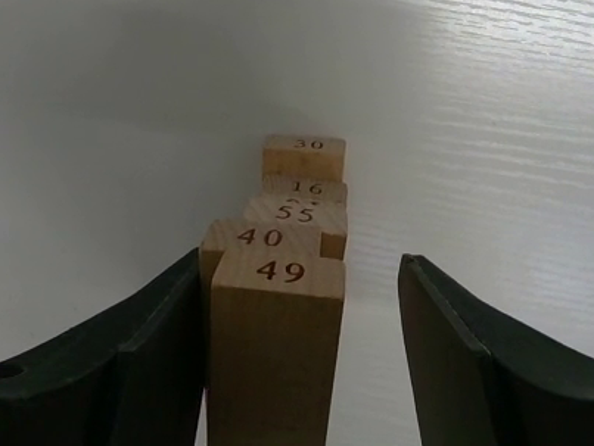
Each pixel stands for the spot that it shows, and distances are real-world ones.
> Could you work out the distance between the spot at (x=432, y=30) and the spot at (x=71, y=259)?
14.4 centimetres.
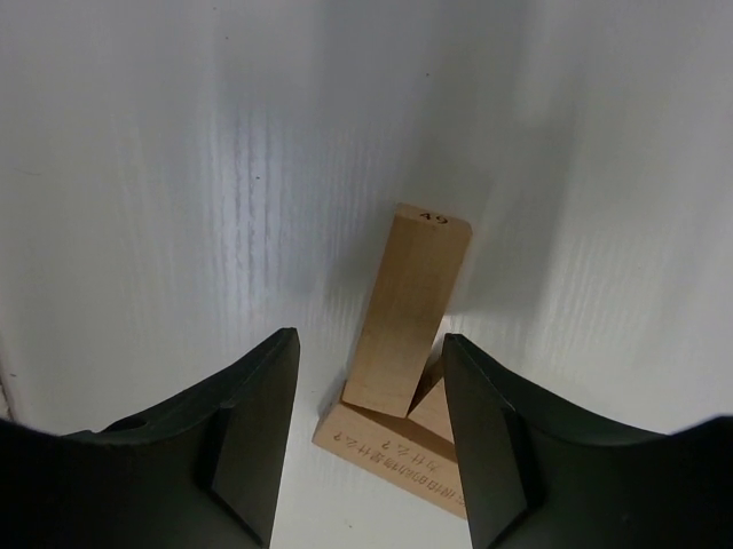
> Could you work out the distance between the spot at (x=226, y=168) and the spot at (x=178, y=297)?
5.5 centimetres.
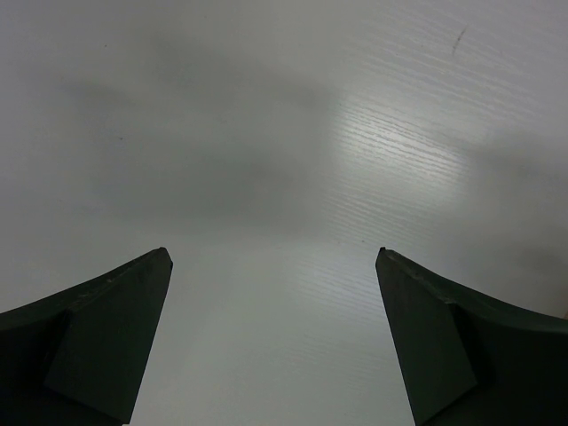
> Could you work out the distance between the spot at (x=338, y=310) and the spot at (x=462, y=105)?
16.3 centimetres.
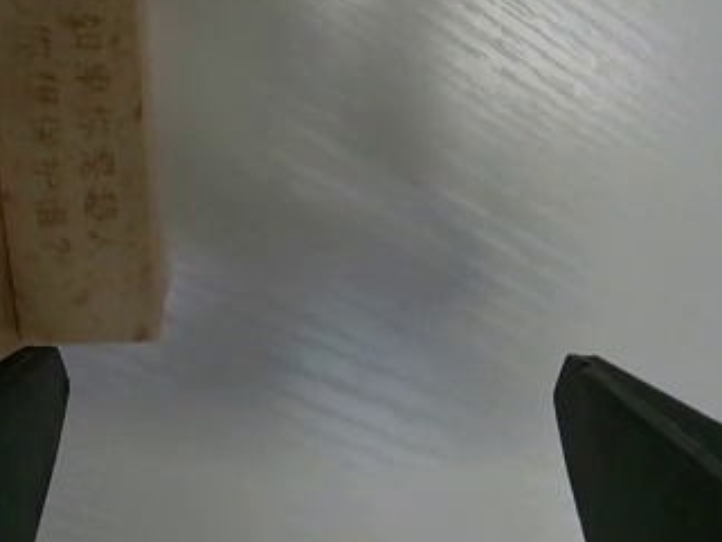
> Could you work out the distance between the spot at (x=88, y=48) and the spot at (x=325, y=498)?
10.9 centimetres.
